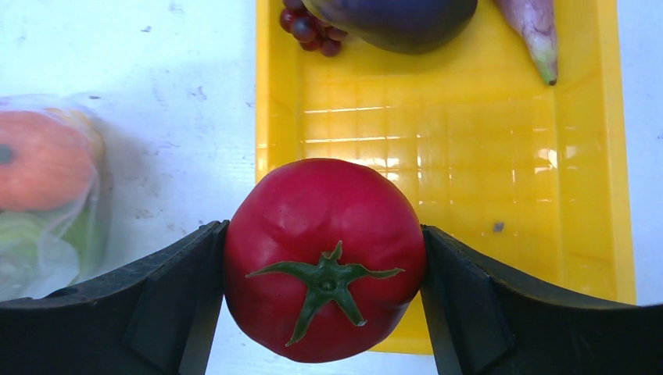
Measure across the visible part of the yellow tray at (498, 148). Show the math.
True size ≈ 24.3 cm
Opposite edges: (257, 151), (625, 151)
Size in the image = 625 − 257 = 368 px
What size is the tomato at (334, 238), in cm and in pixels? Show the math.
True size ≈ 7.1 cm
Opposite edges: (267, 347), (376, 172)
Size in the image = √((376 − 267)² + (347 − 172)²) = 206 px
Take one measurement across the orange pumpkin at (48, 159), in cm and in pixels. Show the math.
True size ≈ 7.3 cm
Opposite edges: (48, 115), (48, 209)
Size in the image = 209 − 115 = 94 px
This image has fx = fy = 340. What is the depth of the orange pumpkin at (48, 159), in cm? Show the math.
Distance = focal length × true size ÷ size in the image = 340 × 7.3 ÷ 94 = 26.4 cm
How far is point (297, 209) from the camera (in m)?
0.11
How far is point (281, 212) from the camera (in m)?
0.11
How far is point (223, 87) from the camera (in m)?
0.33
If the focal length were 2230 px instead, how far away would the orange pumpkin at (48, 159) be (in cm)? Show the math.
Distance = focal length × true size ÷ size in the image = 2230 × 7.3 ÷ 94 = 173.2 cm
